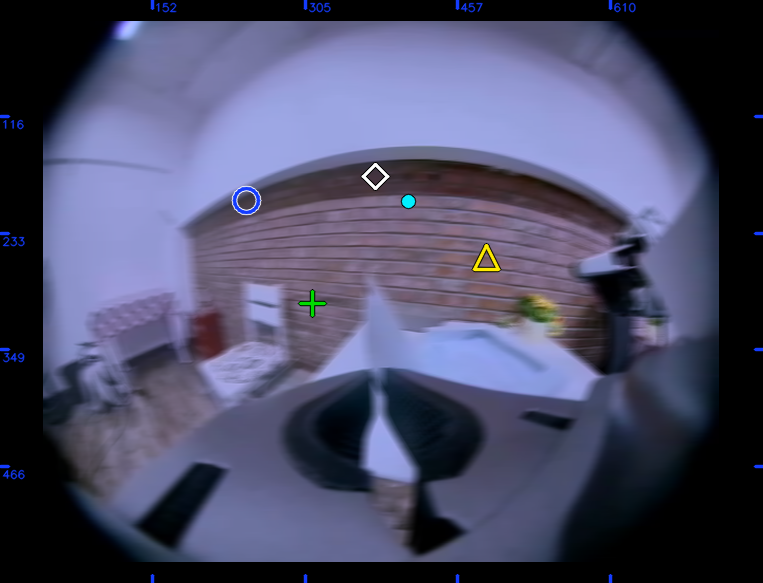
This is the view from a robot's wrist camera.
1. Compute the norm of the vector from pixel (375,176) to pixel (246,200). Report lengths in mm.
932
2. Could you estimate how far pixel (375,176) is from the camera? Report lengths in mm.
631
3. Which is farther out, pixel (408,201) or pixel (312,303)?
pixel (312,303)
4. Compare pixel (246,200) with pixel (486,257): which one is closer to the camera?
pixel (486,257)
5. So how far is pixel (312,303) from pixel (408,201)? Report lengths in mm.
695
